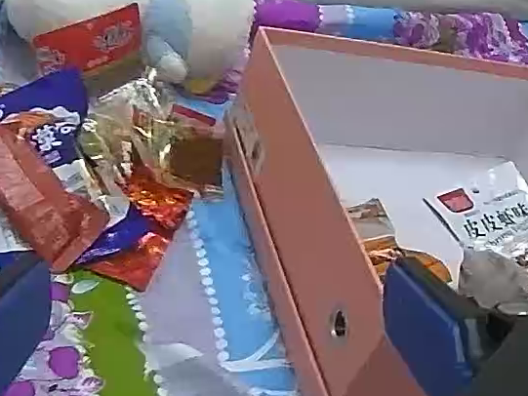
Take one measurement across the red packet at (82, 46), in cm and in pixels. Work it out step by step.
True size ~ 9.6 cm
Opposite edges: (37, 62), (140, 28)
Apparent size = sqrt((140 - 37)**2 + (62 - 28)**2) = 108 px
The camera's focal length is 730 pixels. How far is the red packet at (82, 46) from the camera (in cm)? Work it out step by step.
Distance = focal length * true size / apparent size = 730 * 9.6 / 108 = 64.9 cm
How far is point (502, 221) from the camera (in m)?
0.651
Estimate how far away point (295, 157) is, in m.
0.502
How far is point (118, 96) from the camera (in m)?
0.617
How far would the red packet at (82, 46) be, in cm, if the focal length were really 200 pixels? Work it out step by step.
Distance = focal length * true size / apparent size = 200 * 9.6 / 108 = 17.8 cm
